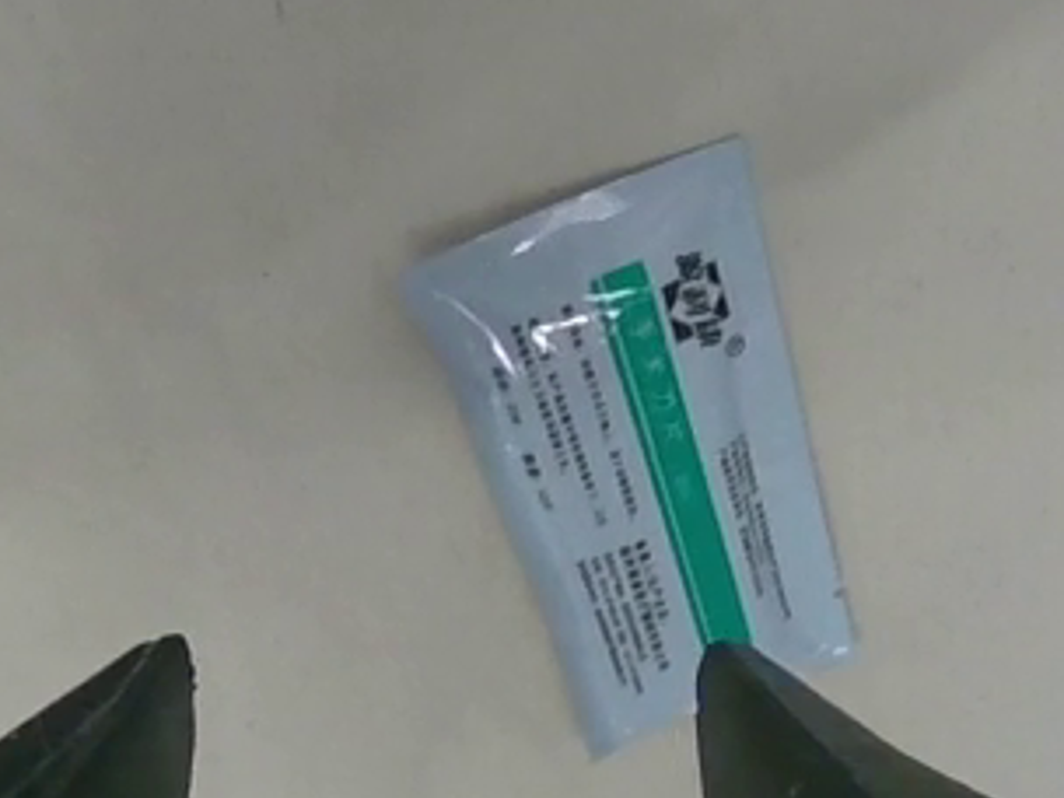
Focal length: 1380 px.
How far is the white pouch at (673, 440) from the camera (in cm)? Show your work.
Actual size ≈ 4.8 cm
Edge pixels: (500, 510), (796, 392)
Size in pixels = √((796 − 500)² + (510 − 392)²) = 319 px
Distance = focal length × actual size ÷ size in pixels = 1380 × 4.8 ÷ 319 = 20.8 cm
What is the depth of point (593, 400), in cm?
20.3
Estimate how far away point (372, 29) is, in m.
0.171
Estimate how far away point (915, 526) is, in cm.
22.4
